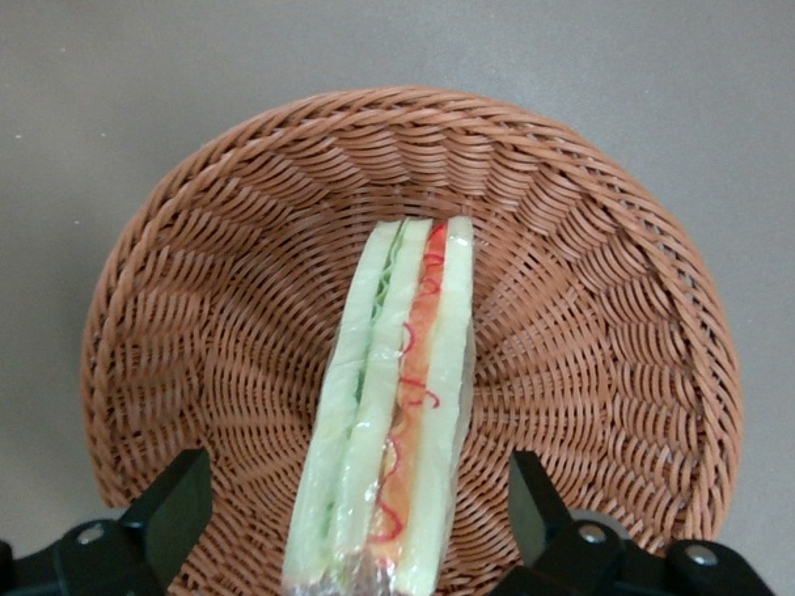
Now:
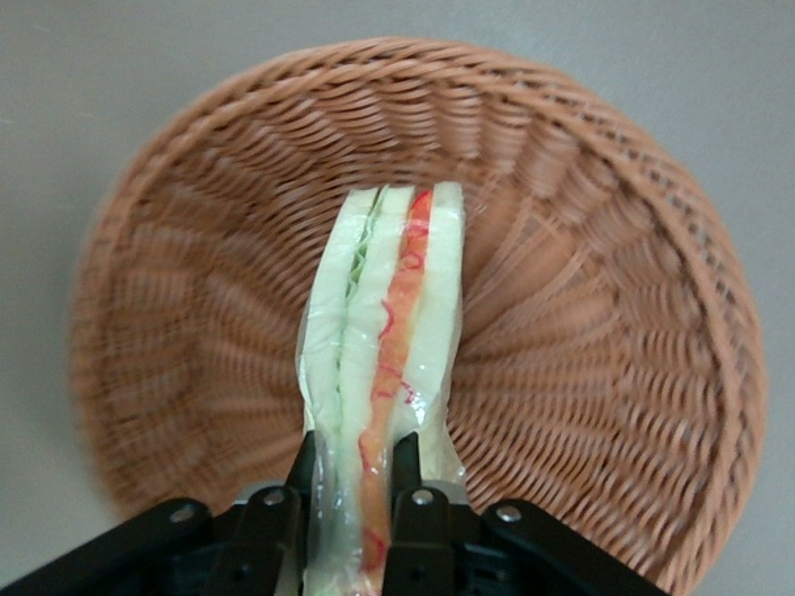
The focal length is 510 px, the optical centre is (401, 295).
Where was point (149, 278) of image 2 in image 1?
[164, 298]
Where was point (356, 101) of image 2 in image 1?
[376, 141]
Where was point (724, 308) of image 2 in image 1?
[706, 346]
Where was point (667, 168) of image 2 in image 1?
[659, 219]
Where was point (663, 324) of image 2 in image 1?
[650, 357]
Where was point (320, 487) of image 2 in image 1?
moved
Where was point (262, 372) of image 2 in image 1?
[265, 388]
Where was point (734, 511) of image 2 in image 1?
[710, 534]
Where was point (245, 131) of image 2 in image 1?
[268, 164]
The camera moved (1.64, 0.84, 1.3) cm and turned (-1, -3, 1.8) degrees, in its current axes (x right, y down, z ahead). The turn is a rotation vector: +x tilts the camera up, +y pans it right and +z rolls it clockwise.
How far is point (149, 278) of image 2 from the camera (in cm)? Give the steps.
Same point in image 1: (164, 298)
Lens distortion: small
Without the rotation = (164, 298) rotated by (1, 3, -1.8) degrees = (196, 296)
Parallax in x = 196 − 149 = 47 px
Pixels from centre = 196 − 401 = -205 px
Depth = (focal length × move right − pixels from centre × move ahead) / parallax = (510 × 1.64 − (-205) × 1.3) / 47 = (836.4 − (-266.5)) / 47 = 1102.9 / 47 = 23.5 cm
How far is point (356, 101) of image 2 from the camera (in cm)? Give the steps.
Same point in image 1: (376, 141)
Lens distortion: small
Without the rotation = (376, 141) rotated by (1, 3, -1.8) degrees = (398, 132)
Parallax in x = 398 − 356 = 42 px
Pixels from centre = 398 − 401 = -3 px
Depth = (focal length × move right − pixels from centre × move ahead) / parallax = (510 × 1.64 − (-3) × 1.3) / 42 = (836.4 − (-3.9)) / 42 = 840.3 / 42 = 20.0 cm
